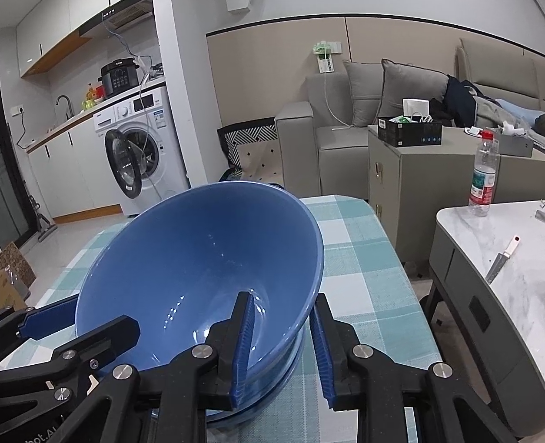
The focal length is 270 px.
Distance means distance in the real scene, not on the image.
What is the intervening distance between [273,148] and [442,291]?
1.73 metres

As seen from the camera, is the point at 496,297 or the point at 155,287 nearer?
the point at 155,287

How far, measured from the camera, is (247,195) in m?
0.20

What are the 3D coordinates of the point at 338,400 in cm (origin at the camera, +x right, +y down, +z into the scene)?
(1.9, 5.1, 6.3)

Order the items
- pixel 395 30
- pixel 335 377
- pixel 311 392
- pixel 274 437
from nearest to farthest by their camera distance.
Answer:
pixel 335 377, pixel 274 437, pixel 311 392, pixel 395 30

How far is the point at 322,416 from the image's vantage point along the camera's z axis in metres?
0.19

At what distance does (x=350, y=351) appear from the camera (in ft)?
0.25

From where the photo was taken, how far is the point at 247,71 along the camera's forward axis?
176.3 centimetres

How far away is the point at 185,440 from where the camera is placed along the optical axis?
0.141ft

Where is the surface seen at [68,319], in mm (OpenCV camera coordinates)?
(-142, 65, 135)

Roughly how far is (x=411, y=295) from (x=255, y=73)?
1922 mm

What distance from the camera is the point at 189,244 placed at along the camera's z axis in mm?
212

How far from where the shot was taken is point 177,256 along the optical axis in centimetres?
20.8

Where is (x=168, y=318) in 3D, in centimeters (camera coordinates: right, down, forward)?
(-8.2, 7.6, 18.9)

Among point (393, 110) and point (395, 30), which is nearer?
point (393, 110)

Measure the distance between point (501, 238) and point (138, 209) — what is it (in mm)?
2020

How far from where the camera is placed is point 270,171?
2.10 meters

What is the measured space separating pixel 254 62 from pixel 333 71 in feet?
1.91

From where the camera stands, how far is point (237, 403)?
65 mm

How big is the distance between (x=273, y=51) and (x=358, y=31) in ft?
2.14

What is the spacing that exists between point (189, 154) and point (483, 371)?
1737mm

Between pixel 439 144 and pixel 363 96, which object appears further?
pixel 363 96

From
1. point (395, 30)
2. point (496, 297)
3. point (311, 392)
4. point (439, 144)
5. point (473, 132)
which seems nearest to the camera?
point (311, 392)
